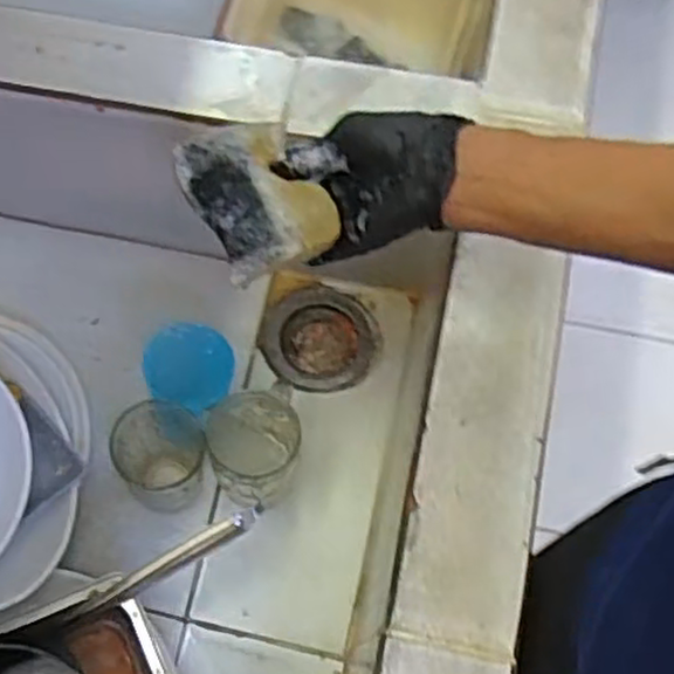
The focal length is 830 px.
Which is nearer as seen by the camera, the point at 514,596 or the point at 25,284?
the point at 514,596

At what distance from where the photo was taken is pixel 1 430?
635 millimetres

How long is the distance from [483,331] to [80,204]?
419 mm

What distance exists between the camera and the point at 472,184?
1.674 feet

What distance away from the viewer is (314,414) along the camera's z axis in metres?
0.80

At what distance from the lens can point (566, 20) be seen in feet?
2.46

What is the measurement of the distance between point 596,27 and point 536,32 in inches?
1.97

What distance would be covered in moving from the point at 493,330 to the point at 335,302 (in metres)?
0.28

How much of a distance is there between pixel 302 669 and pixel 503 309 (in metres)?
0.34

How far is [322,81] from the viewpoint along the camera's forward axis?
69.1cm

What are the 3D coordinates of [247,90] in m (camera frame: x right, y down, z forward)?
(-0.075, -0.193, 0.689)

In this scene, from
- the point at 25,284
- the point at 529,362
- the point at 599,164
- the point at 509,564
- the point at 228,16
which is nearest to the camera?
the point at 599,164

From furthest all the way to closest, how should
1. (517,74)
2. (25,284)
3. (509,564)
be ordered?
(25,284)
(517,74)
(509,564)

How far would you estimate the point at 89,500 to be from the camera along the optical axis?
0.72m

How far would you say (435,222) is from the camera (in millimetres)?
534

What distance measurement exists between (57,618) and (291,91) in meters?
0.46

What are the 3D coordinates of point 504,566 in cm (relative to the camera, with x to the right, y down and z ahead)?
(10.8, 15.1, 54.4)

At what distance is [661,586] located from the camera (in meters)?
0.38

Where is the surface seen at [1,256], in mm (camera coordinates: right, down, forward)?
(-331, -80, 794)

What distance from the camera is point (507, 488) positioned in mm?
567

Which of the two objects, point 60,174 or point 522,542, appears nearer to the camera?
point 522,542

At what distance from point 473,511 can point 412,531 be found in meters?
0.04

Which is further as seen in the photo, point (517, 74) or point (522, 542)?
point (517, 74)
